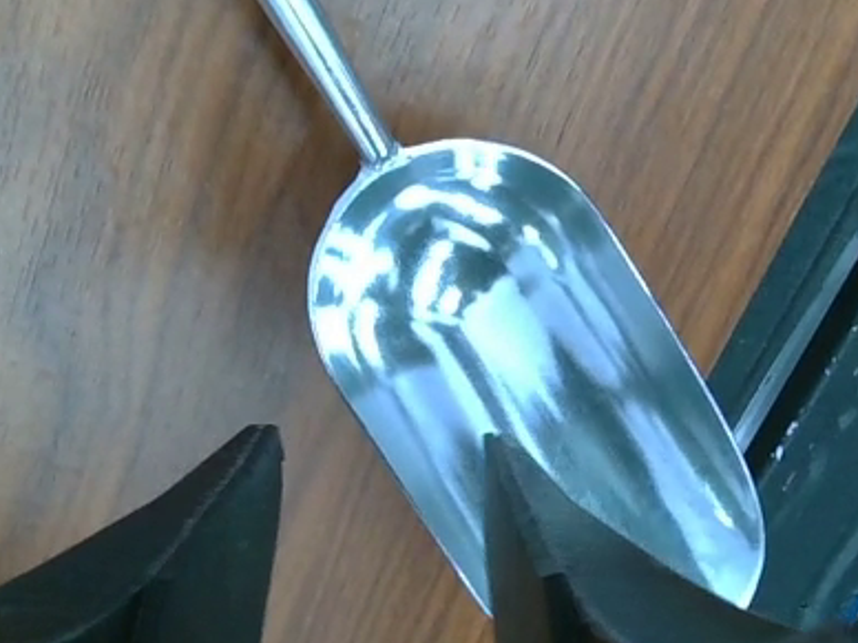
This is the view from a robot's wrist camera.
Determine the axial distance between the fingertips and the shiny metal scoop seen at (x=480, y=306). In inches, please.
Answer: 1.3
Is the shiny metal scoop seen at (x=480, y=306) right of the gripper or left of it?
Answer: right
